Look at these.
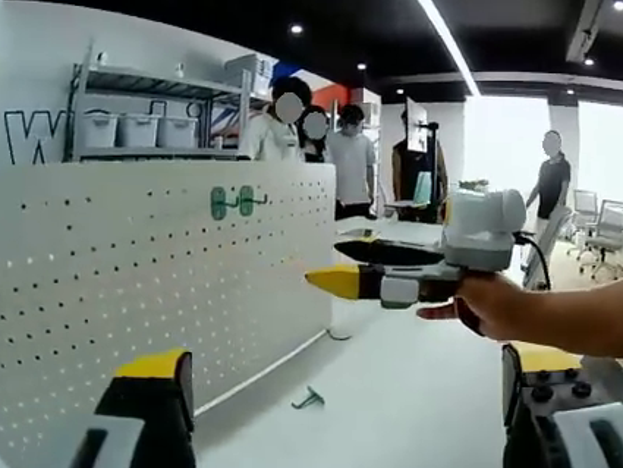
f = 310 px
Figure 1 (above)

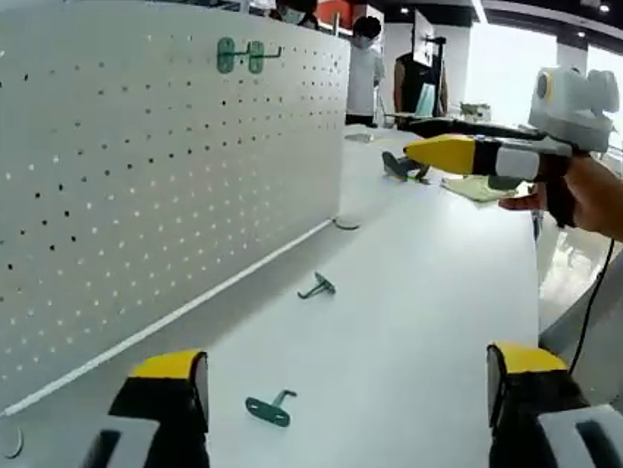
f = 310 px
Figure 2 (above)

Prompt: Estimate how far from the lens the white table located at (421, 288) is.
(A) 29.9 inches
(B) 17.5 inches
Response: B

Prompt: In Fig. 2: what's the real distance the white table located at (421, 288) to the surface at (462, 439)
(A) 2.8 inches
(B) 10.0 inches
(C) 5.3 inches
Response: B

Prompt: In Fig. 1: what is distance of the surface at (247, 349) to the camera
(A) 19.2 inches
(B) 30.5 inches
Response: A

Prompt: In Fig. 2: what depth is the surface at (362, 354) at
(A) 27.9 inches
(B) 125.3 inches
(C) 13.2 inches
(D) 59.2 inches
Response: C

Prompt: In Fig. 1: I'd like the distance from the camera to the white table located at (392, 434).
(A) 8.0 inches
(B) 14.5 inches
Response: B

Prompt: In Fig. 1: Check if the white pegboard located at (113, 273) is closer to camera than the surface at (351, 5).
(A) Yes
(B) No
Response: A

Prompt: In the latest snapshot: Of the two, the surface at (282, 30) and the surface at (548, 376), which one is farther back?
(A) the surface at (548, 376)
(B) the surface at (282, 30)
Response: B

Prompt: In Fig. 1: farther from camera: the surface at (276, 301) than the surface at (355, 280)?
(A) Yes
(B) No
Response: A

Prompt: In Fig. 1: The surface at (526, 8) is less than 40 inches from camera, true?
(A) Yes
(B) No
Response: B

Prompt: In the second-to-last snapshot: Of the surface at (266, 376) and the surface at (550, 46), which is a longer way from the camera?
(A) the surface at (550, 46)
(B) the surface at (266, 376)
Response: A

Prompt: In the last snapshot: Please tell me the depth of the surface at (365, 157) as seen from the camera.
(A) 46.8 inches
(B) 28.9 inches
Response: A

